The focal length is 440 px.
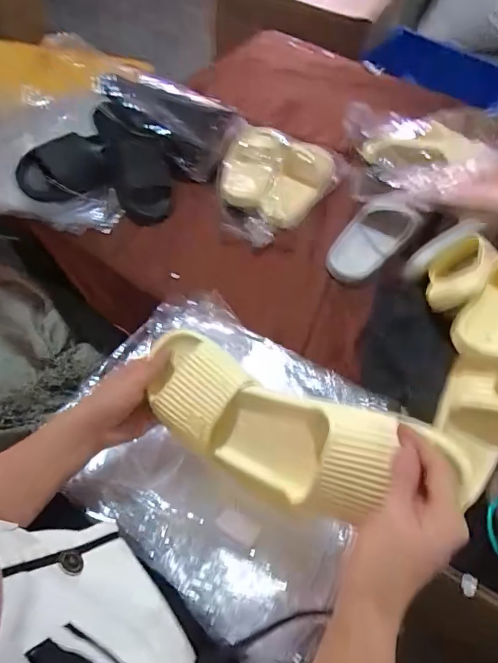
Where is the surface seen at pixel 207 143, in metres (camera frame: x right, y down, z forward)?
(-0.086, -0.392, 0.910)

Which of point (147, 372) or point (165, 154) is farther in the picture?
point (165, 154)

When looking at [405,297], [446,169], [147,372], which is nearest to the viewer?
[147,372]

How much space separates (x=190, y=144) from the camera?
2.944ft

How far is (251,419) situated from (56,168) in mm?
669

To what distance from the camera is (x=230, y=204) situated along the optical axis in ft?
2.849

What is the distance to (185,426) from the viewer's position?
0.457 metres

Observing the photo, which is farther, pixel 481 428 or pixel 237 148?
pixel 237 148

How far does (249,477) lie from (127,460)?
18.8cm

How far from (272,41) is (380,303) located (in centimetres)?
111.2

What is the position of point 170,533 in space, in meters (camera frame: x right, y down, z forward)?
(-0.090, 0.232, 0.502)

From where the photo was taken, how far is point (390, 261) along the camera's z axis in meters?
0.816

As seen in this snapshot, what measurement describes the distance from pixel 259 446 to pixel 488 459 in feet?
1.261

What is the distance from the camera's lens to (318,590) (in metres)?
0.464

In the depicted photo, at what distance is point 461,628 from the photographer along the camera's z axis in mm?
964

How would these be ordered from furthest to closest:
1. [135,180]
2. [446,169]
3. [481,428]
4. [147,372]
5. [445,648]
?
[445,648]
[135,180]
[446,169]
[481,428]
[147,372]

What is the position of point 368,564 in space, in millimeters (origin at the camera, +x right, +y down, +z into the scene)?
(81, 159, 298)

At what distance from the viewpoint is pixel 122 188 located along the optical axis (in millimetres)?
864

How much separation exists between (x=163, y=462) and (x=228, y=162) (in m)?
0.635

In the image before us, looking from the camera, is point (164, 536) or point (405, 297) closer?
point (164, 536)

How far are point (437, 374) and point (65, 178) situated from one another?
0.747 meters

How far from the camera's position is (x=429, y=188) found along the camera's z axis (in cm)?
79.2

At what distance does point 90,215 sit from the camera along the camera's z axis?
83.4 centimetres
